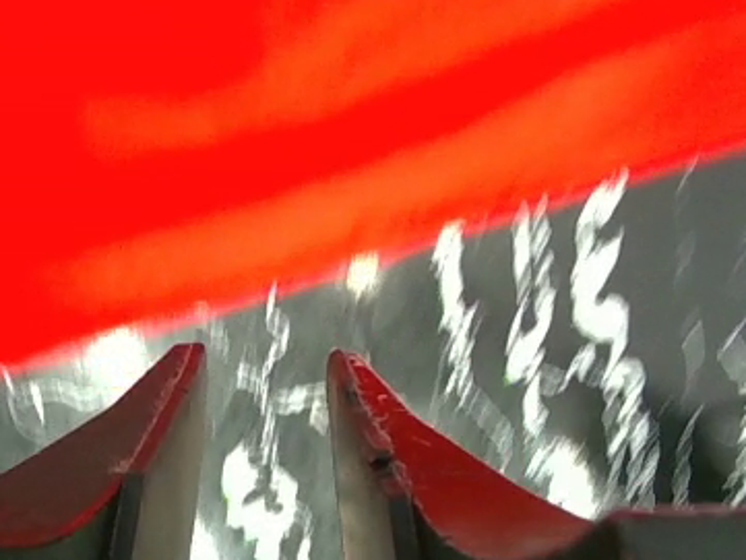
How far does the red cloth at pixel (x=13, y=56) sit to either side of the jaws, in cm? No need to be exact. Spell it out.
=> Left seven centimetres
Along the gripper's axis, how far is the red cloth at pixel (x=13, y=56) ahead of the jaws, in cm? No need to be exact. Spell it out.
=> Nine centimetres
